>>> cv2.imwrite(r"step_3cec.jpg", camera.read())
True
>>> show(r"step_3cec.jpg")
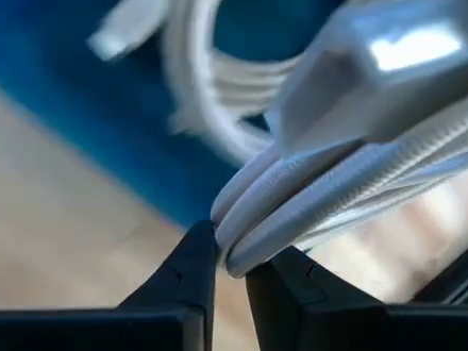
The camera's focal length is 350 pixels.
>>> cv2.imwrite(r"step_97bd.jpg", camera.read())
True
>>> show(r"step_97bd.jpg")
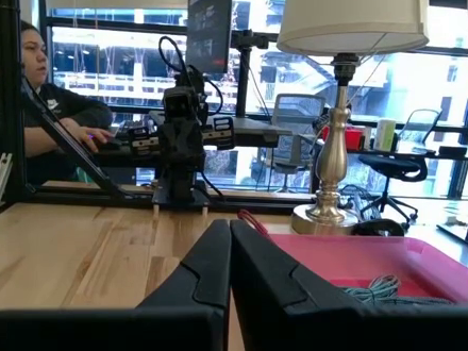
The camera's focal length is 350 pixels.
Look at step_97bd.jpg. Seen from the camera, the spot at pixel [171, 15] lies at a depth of 327 centimetres.
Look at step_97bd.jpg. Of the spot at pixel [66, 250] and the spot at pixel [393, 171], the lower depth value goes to the spot at pixel [66, 250].
